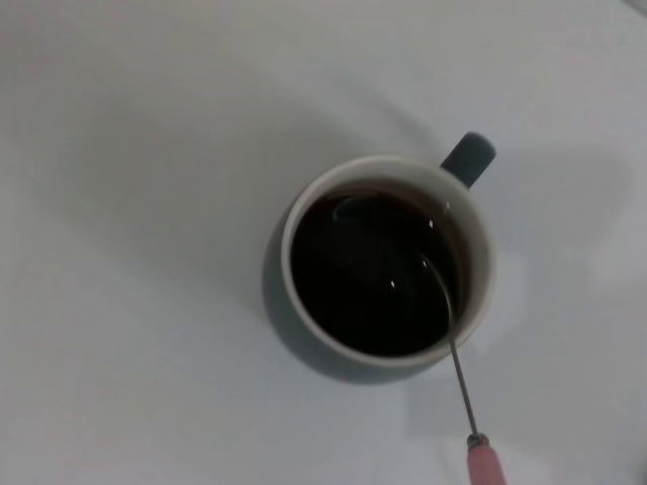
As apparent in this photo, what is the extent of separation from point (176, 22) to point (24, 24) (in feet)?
0.247

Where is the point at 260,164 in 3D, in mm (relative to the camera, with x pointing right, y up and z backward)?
(-36, 41, -310)

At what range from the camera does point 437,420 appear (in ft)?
0.957

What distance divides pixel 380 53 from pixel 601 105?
0.124 m

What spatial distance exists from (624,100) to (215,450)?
28.1cm

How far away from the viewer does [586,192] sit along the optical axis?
0.326m

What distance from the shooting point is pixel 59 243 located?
0.291 meters

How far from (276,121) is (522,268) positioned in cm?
14.7

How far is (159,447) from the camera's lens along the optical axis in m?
0.276

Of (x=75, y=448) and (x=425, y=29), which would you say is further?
(x=425, y=29)

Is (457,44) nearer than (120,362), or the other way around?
(120,362)

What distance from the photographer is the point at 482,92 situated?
333 mm

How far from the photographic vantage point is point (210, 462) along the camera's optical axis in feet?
0.908

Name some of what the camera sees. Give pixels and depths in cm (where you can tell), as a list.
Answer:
- pink spoon (452, 356): 29.9 cm
- grey cup (389, 267)

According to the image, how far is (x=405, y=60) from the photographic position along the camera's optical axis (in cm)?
33.2

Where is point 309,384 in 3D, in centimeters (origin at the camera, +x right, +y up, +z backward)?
(-1.0, -6.6, -28.9)

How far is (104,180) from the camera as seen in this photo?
30.0 centimetres
